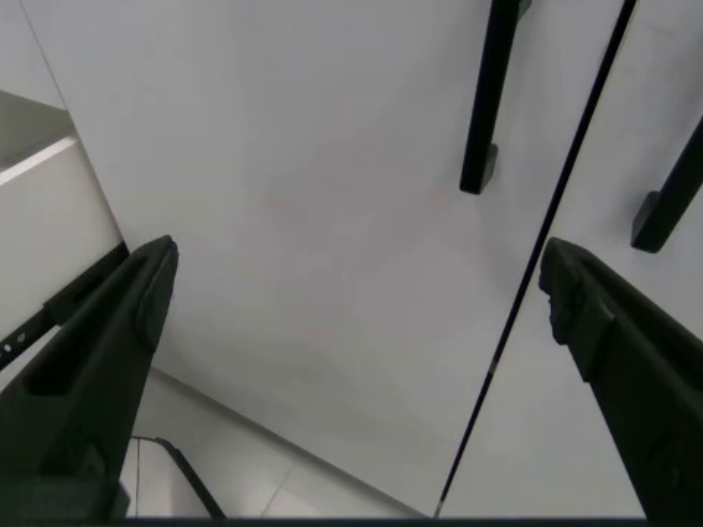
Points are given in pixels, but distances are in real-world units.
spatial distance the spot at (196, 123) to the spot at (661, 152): 270 mm
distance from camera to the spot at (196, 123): 324 mm
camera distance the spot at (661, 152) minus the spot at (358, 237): -113 mm
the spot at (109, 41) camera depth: 314 mm
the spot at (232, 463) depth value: 674 mm
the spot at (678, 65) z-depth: 183 mm
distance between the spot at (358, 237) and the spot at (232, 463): 501 mm
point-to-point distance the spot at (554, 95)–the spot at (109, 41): 285 mm
